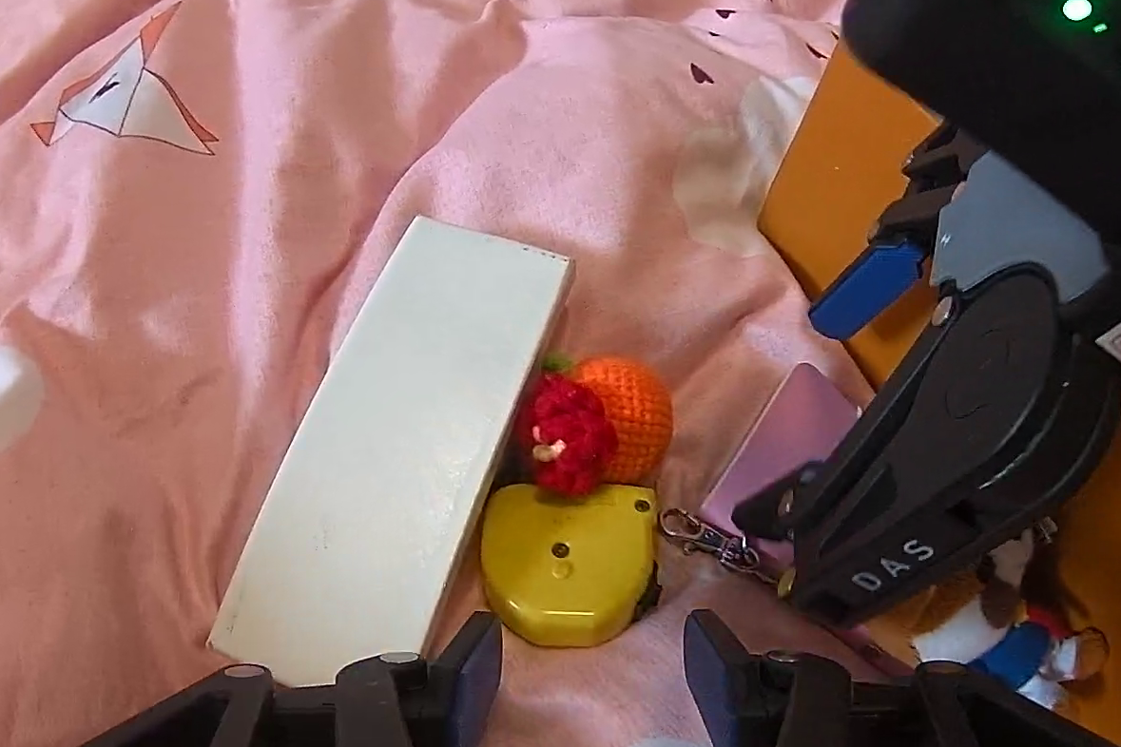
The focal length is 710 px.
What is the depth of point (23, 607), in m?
0.136
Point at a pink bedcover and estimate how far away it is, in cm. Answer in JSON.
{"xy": [154, 87], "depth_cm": 25.1}
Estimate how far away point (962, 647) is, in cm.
18.5
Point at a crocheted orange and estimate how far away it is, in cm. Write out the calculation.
Pixel: (634, 401)
Edge pixels: (608, 356), (650, 472)
Apparent span = √((650 − 608)² + (472 − 356)²) = 123 px
Real span ≈ 3.9 cm
Depth = focal length × real span / apparent span = 710 × 3.9 / 123 = 22.5 cm
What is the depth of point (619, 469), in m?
0.218
